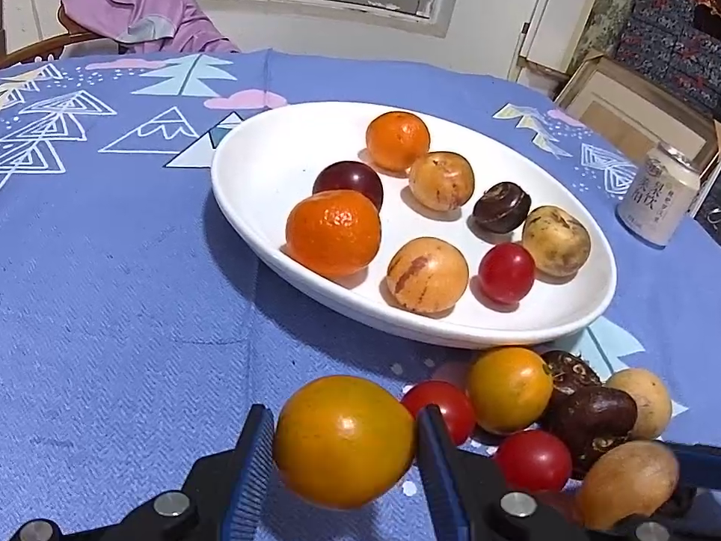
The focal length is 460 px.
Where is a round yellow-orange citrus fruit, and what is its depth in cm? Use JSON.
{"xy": [343, 442], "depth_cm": 10.9}
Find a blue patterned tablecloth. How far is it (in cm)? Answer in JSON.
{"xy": [50, 351], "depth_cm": 17.4}
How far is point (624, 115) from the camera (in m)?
1.163
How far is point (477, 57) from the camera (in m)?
1.358
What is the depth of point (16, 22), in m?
0.895
